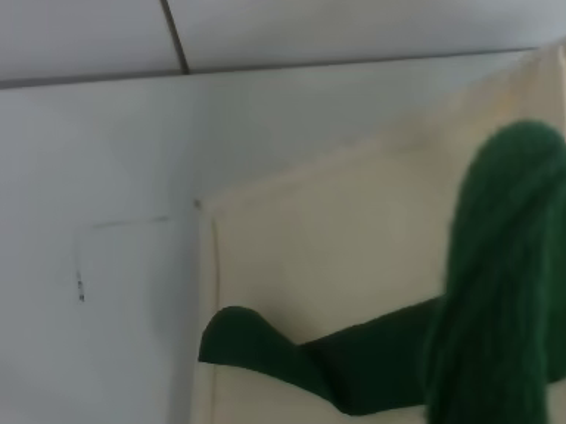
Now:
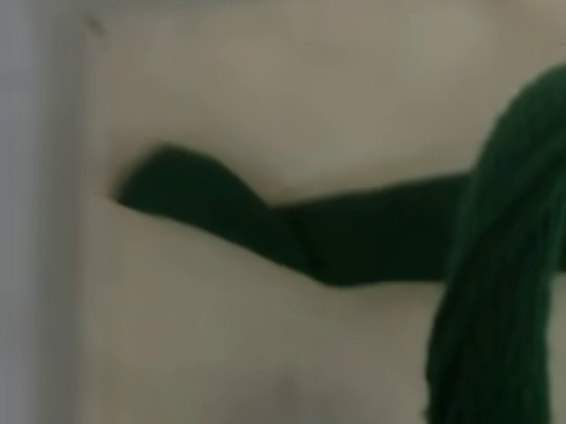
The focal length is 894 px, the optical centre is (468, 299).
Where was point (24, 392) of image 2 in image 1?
out of view
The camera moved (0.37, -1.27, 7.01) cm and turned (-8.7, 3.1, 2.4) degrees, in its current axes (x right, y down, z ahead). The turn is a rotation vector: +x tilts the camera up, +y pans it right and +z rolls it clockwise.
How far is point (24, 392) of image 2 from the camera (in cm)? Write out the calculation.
In image 1: out of view, so can't triangulate
Depth by eye ~ 38.0 cm
